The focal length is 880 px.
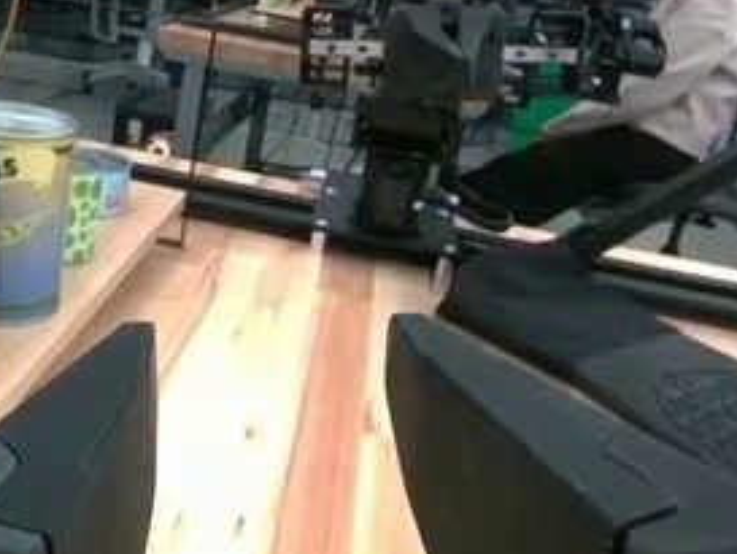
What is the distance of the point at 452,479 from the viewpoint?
0.090m

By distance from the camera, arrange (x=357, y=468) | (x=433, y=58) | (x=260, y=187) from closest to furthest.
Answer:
(x=357, y=468) < (x=433, y=58) < (x=260, y=187)

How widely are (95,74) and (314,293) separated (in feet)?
9.822

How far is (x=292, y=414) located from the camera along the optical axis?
49.9 cm

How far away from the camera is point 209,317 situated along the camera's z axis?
59.0cm

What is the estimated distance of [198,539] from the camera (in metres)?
0.381

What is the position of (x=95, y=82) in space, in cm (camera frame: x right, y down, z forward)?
(-113.3, -80.9, 347.0)

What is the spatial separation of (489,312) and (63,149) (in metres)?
0.353

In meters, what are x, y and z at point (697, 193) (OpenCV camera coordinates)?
(0.264, -0.072, 0.785)

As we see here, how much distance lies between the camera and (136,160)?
817 mm

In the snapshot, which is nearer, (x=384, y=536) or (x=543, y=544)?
(x=543, y=544)

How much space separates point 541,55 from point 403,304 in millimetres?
207

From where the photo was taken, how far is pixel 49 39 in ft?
11.711

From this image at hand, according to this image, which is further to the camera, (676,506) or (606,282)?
(606,282)

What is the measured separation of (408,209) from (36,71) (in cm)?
318.1

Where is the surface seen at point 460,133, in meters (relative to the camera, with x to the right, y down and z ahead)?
(0.072, -0.119, 0.745)

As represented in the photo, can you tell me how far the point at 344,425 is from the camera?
1.640ft

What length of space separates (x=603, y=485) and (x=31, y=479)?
4.2 centimetres

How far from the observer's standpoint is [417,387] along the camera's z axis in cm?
9.8

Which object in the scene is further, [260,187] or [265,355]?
[260,187]

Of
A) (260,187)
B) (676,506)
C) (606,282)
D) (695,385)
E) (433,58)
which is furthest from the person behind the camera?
(260,187)

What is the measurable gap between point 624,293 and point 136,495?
2.393ft

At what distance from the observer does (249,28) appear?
2.056 meters
